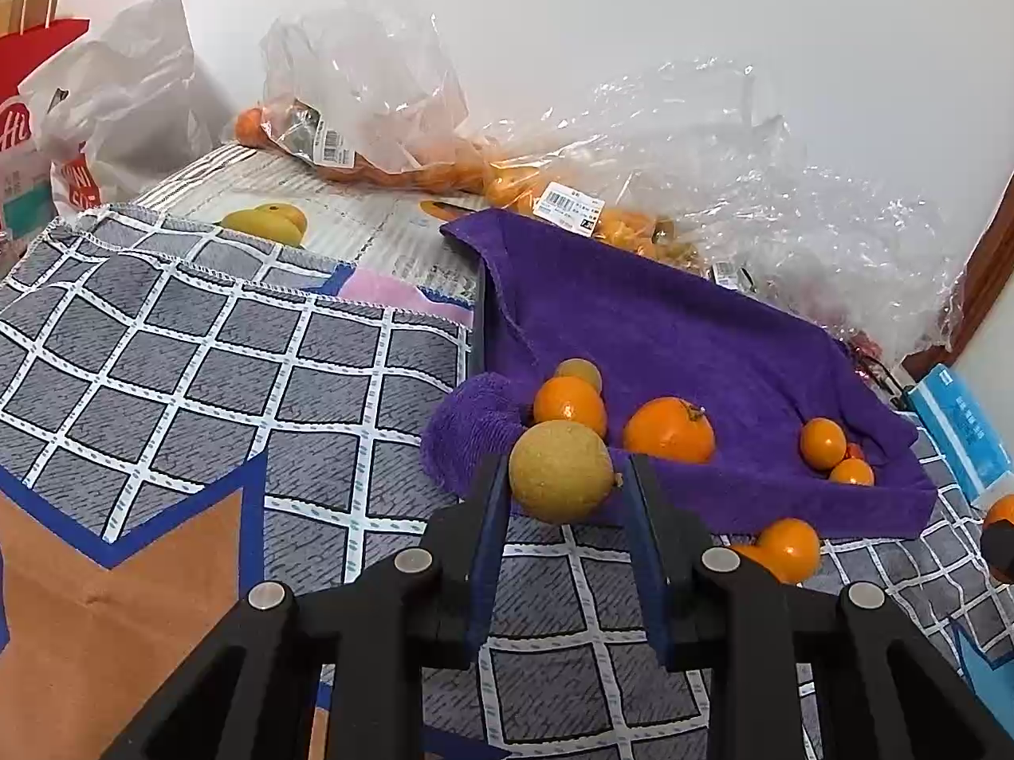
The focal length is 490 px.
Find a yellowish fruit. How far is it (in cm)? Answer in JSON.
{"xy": [561, 467], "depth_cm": 10.7}
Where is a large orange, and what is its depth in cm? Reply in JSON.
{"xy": [667, 428], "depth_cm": 20.9}
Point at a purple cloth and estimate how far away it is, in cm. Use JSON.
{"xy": [658, 331], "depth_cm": 35.1}
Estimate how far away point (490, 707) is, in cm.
11.7
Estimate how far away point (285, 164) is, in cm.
34.4
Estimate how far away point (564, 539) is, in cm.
18.3
